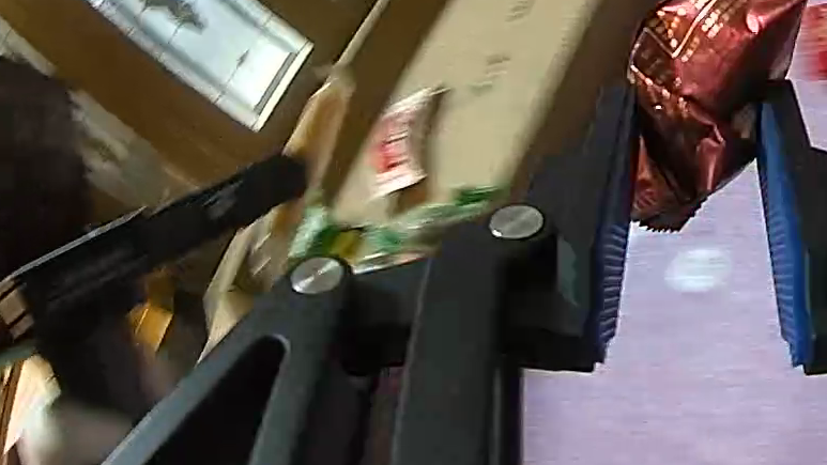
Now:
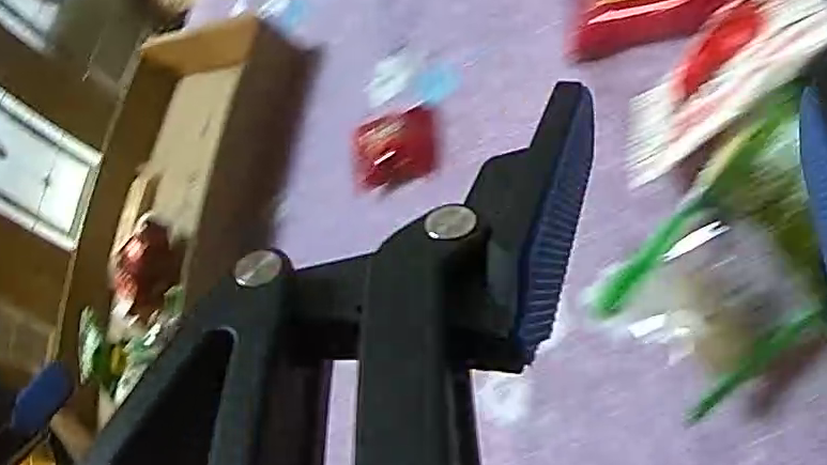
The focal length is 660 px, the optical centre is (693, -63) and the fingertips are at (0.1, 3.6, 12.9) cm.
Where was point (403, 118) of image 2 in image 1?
out of view
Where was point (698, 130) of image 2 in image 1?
out of view
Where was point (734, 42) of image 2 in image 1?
out of view
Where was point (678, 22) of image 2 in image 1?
out of view
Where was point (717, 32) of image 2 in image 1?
out of view
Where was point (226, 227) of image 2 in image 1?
[583, 110]
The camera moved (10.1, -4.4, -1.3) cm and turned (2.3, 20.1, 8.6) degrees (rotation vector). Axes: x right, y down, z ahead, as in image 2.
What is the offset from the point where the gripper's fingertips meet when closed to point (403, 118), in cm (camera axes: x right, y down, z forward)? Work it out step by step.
Match in image 1: out of view, so can't triangulate
Depth: about 23.0 cm
Right of the camera: about -11.1 cm
Down from the camera: about 7.0 cm
From the fingertips = (right, down, depth) - fingertips = (-11.1, 7.0, 23.0) - (0.1, 3.6, 12.9) = (-11.2, 3.4, 10.1) cm
Would closing now pinch that exact spot? no
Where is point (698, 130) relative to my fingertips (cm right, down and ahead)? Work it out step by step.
Match in image 1: out of view, so can't triangulate
Depth: about 16.3 cm
Right of the camera = (x - centre x) * depth / focal length = (698 - 693) * 16.3 / 660 = 0.1 cm
Down from the camera = (y - centre y) * depth / focal length = (130 - (-63)) * 16.3 / 660 = 4.8 cm
From the fingertips = (right, down, depth) - fingertips = (0.1, 4.8, 16.3) - (0.1, 3.6, 12.9) = (0.0, 1.2, 3.4) cm
Would closing now pinch that exact spot? no
